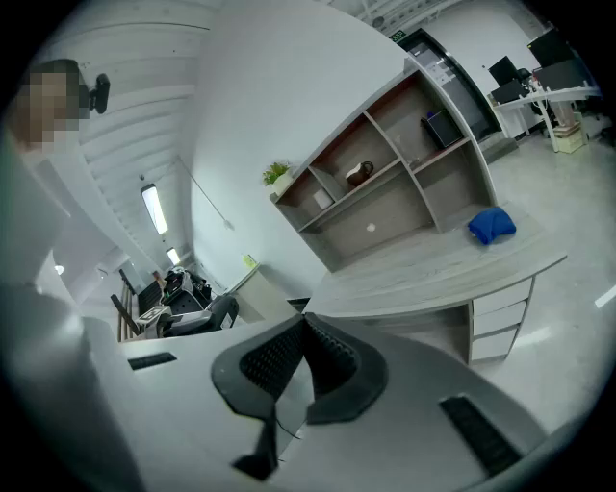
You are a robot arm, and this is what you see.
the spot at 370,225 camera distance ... 73.7 centimeters
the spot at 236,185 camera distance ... 114.6 centimeters
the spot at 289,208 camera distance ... 85.2 centimeters
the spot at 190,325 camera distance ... 18.8 centimeters
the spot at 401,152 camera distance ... 45.8 centimeters
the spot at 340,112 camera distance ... 50.3 centimeters
